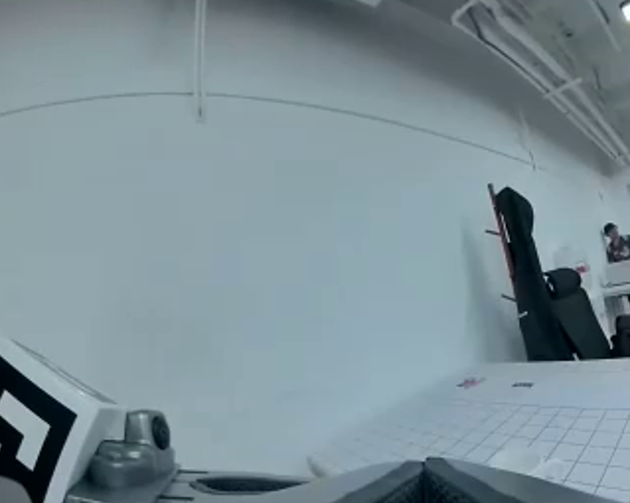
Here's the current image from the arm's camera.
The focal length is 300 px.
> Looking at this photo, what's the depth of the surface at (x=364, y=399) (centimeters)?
108.3
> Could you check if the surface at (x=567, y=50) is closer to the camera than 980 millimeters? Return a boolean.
false
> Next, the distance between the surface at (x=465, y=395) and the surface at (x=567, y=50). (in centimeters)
389.7
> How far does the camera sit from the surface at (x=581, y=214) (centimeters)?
258.9
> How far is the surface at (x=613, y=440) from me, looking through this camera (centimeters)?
33.4
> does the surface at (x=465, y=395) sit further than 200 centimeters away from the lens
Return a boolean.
false
